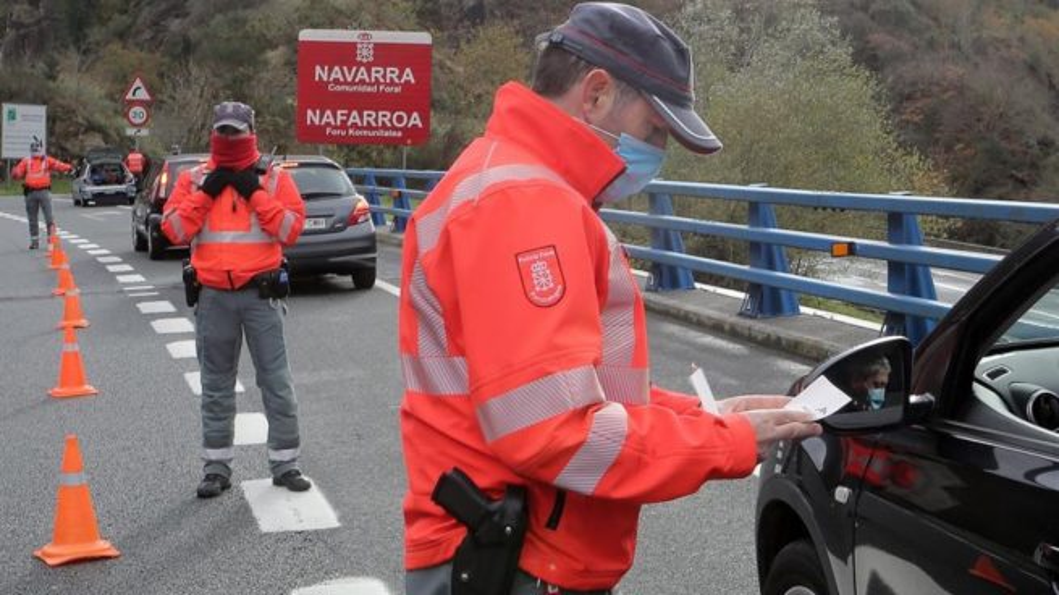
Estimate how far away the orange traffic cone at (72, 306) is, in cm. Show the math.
Edge pixels: (73, 288), (73, 327)
Real size ≈ 34.0 cm
Apparent size = 327 - 288 = 39 px
Focal length ≈ 1390 px
Distance from the camera = focal length × real size / apparent size = 1390 × 34.0 / 39 = 1211.8 cm
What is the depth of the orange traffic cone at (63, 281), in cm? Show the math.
Edge pixels: (67, 264), (59, 296)
Real size ≈ 33.6 cm
Apparent size = √((67 - 59)² + (296 - 264)²) = 33 px
Distance from the camera = focal length × real size / apparent size = 1390 × 33.6 / 33 = 1415.3 cm
